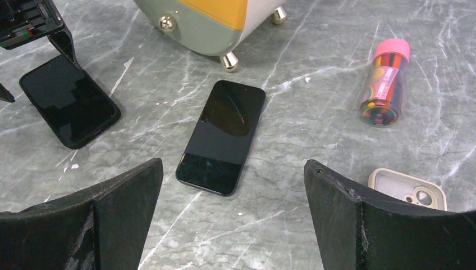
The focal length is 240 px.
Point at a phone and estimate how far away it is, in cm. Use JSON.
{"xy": [215, 154], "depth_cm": 28.3}
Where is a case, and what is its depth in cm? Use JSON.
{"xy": [209, 25], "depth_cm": 27.3}
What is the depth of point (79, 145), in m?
0.290
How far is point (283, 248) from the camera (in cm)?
24.3
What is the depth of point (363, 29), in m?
0.391
